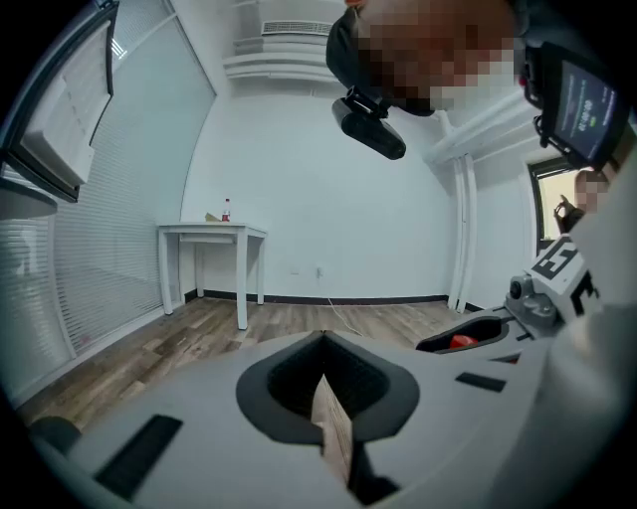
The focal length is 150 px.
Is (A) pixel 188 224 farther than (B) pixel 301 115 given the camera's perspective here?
No

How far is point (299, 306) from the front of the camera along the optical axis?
1.482 metres

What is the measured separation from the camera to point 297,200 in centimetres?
146.0

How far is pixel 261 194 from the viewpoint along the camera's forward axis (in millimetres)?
1400

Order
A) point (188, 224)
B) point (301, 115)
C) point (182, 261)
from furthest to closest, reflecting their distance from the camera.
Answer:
point (301, 115) → point (182, 261) → point (188, 224)

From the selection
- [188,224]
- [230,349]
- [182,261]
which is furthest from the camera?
[182,261]

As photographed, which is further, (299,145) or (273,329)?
(299,145)

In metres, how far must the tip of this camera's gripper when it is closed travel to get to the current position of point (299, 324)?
1.143

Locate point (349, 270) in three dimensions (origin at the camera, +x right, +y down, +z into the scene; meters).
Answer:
(0.305, 0.170, 1.591)

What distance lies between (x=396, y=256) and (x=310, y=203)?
1143 mm

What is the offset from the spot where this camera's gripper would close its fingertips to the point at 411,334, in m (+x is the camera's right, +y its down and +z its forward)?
(0.701, 0.575, 0.893)

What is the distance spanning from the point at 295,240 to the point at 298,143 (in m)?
1.065

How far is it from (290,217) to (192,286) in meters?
1.288

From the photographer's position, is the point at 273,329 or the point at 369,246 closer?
the point at 273,329

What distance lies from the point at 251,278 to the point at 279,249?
1.408 ft

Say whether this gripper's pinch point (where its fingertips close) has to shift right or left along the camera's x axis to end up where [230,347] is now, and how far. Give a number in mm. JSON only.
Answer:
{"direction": "left", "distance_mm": 547}

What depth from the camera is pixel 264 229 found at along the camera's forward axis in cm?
143.6

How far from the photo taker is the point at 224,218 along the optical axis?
1060 millimetres

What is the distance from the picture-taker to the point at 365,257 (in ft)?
5.250

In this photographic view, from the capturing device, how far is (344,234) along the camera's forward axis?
5.095 feet

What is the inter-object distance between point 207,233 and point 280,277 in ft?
2.665

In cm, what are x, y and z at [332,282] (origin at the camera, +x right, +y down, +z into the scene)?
(12.2, 29.6, 157.9)

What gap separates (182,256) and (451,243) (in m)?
3.248

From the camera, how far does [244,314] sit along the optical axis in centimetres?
93.8

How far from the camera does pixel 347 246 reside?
156.6cm

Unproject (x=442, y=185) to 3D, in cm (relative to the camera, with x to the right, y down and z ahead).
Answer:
(171.9, -99.4, 168.9)

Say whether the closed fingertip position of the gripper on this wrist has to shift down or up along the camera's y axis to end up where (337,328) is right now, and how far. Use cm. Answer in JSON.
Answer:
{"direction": "down", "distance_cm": 52.3}
